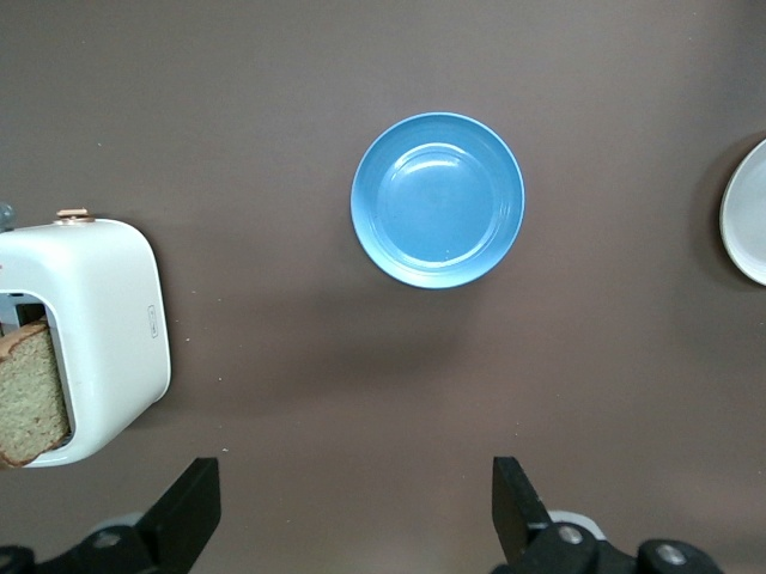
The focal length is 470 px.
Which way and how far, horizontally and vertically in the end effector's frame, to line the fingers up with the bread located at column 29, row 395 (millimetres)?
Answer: Left by 298 mm; down by 47 mm
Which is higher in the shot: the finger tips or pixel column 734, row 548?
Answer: The finger tips
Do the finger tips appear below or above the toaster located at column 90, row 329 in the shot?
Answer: Below
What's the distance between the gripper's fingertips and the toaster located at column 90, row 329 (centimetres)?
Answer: Approx. 36.9 cm
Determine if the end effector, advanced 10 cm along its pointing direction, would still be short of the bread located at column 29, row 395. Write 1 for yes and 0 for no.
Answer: 1
